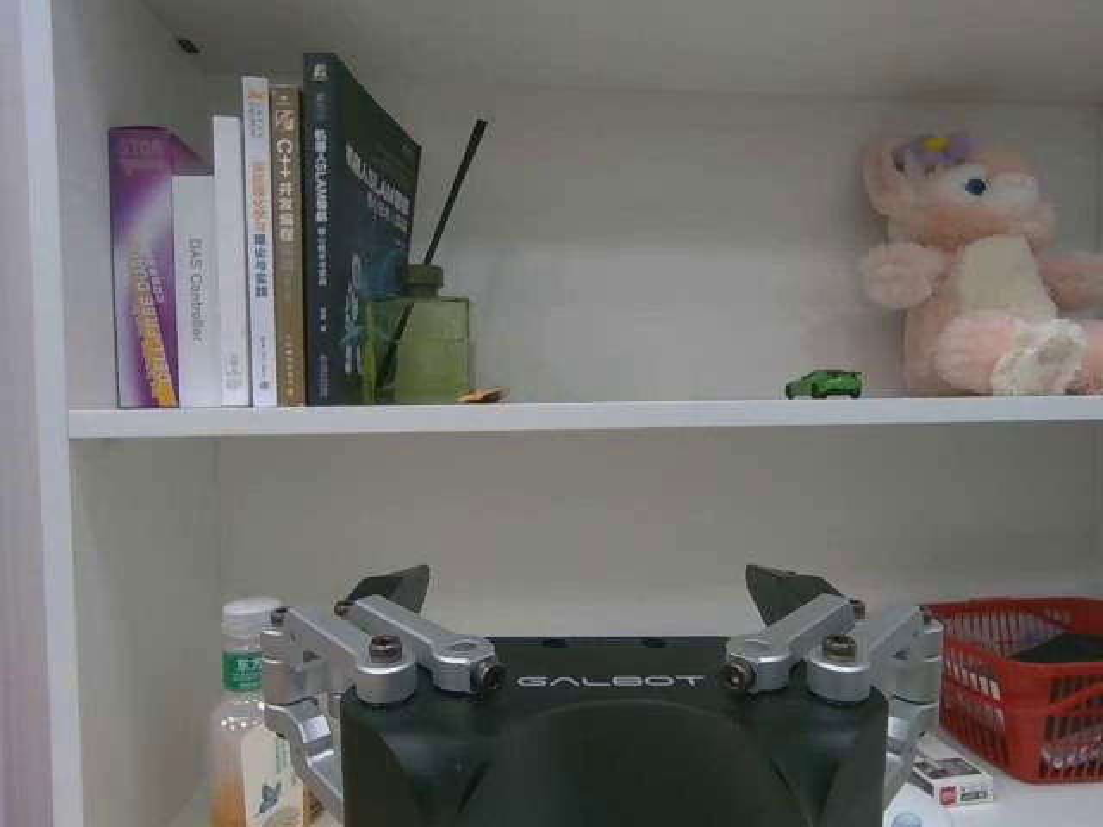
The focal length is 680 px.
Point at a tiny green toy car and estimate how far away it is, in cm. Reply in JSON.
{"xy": [826, 385], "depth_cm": 55.6}
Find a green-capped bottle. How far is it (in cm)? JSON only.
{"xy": [250, 726], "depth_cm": 46.4}
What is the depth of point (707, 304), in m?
0.717
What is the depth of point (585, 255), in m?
0.702
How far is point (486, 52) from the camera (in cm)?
62.0
